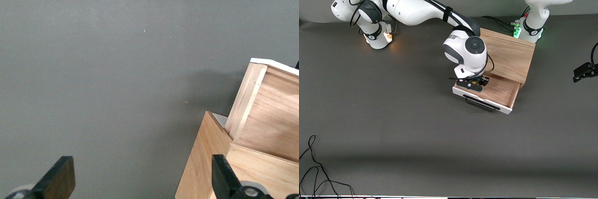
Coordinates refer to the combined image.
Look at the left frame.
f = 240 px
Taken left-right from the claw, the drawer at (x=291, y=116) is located 28 centimetres to the right.
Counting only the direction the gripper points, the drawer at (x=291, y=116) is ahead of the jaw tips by 31 centimetres.
